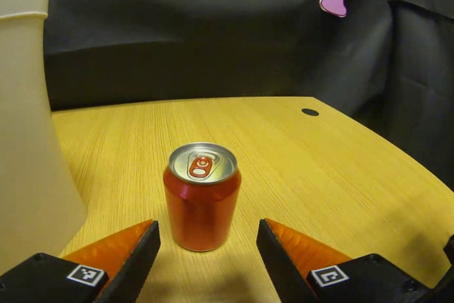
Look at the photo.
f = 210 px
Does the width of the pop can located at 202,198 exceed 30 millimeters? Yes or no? Yes.
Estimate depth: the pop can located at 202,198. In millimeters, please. 138 millimeters.
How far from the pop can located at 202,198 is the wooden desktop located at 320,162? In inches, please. 10.8 inches.
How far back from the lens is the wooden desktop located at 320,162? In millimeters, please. 331 millimeters.
